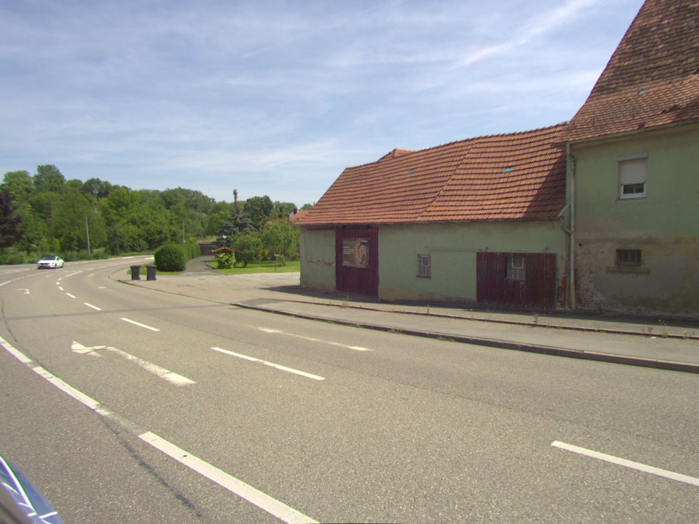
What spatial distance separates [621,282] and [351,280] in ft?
43.0

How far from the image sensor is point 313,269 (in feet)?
86.7

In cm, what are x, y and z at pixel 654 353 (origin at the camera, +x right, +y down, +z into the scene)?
(479, 140, 676)

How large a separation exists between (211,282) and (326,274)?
16587 millimetres

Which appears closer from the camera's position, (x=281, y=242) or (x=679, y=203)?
(x=679, y=203)

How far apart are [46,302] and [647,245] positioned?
22.2m

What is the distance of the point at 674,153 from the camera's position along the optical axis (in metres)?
11.2

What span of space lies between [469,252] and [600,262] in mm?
4576

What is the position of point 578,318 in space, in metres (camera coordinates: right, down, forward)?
(6.30, 1.53, 11.87)

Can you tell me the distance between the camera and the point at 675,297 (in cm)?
1125

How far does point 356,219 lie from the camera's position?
22.7 meters

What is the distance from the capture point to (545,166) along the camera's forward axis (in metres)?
16.0

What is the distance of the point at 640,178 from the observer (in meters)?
12.0

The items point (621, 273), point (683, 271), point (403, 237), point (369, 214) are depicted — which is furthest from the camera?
point (369, 214)

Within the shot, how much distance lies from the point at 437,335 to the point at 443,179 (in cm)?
1205

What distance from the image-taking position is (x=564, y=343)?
25.0ft

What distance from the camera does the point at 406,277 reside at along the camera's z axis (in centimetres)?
1913

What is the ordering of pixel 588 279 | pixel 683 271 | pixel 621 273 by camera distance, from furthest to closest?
pixel 588 279 → pixel 621 273 → pixel 683 271

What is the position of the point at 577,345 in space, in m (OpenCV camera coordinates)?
(3.99, 1.41, 7.54)

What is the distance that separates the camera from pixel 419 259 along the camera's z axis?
18.7m

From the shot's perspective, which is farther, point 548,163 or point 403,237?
point 403,237

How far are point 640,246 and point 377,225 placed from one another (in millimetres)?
10762

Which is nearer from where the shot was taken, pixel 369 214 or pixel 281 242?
pixel 369 214
